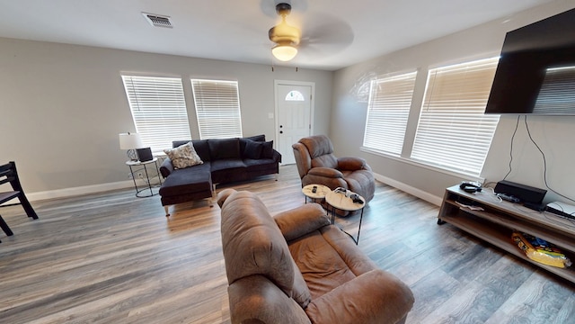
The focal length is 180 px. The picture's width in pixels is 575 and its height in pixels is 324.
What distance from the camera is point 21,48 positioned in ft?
8.15

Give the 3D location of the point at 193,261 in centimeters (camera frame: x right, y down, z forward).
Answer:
(-91, 97, 172)

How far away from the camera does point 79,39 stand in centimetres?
249

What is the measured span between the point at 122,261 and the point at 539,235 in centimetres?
386

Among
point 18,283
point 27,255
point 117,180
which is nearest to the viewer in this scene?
point 18,283

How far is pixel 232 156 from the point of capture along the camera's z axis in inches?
147

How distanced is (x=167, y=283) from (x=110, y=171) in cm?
294

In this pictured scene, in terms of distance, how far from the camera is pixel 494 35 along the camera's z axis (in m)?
2.00

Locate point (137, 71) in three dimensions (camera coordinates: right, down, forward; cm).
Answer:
(-259, -156, 307)

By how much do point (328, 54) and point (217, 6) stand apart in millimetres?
2073

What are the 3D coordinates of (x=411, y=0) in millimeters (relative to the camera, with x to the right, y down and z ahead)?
(1168, -1525, 1675)

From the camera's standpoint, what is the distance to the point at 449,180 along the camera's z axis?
2516mm

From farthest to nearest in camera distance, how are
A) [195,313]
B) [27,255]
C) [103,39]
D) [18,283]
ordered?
[103,39]
[27,255]
[18,283]
[195,313]

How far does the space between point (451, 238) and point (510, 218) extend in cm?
55

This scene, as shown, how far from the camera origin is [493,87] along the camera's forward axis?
76.7 inches

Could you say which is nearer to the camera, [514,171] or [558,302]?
[558,302]

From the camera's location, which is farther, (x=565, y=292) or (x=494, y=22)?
(x=494, y=22)

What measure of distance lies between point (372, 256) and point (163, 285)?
1.90 m

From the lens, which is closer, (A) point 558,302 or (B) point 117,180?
(A) point 558,302

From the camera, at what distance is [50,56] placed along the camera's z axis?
2.61 m

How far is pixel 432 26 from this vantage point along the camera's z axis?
2180 mm

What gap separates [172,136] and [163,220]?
1.89m

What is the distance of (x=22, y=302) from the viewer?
1.36 metres
